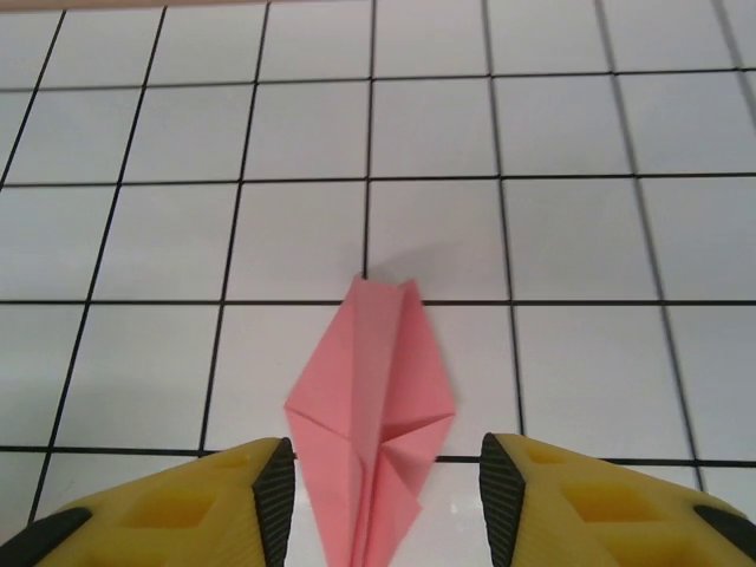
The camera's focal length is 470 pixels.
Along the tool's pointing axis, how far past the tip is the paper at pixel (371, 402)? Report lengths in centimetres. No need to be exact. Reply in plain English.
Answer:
Moving straight along its axis, the tool tip reaches the level of the paper after 16 cm.
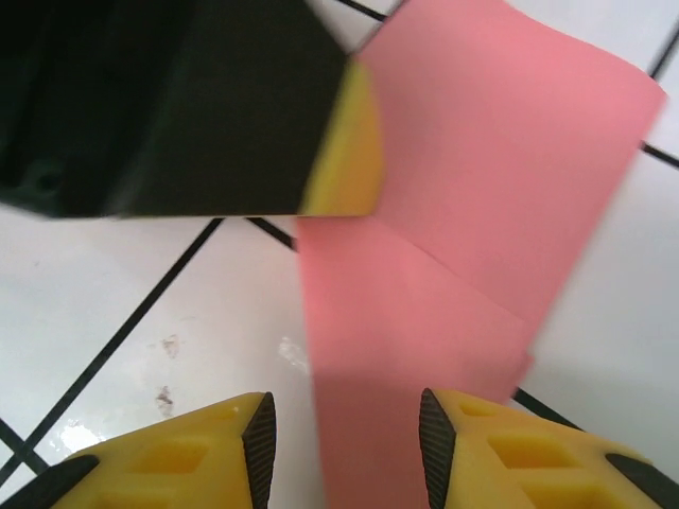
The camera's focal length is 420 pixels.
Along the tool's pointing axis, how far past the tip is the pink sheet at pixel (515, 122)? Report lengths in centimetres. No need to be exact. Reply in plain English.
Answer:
Moving straight along its axis, the tool tip reaches the level of the pink sheet after 9 cm.
